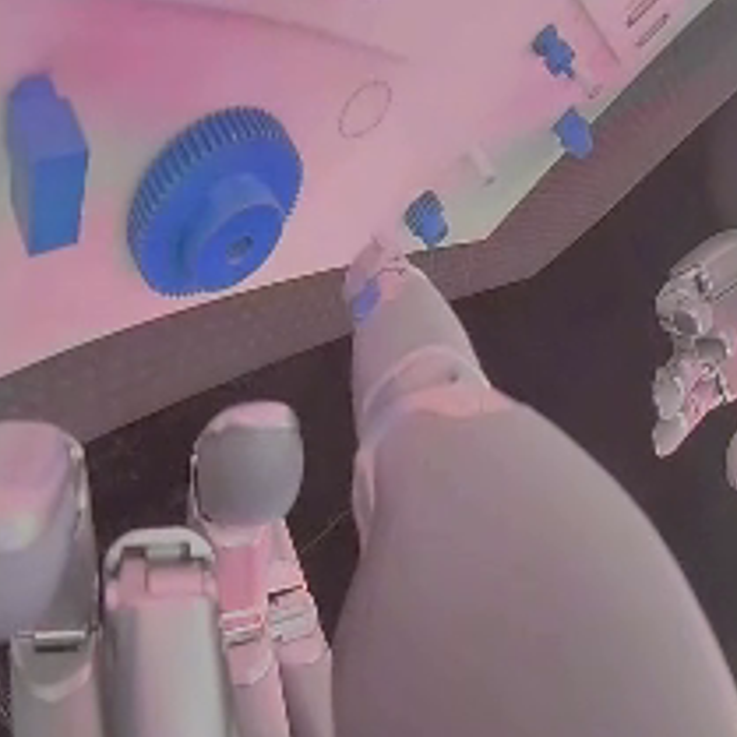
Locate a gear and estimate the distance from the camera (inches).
(216, 199), 5.4 in

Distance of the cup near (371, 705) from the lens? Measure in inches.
This photo doesn't show any cup.

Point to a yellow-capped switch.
I can't answer that: there isn't a yellow-capped switch in the photo.

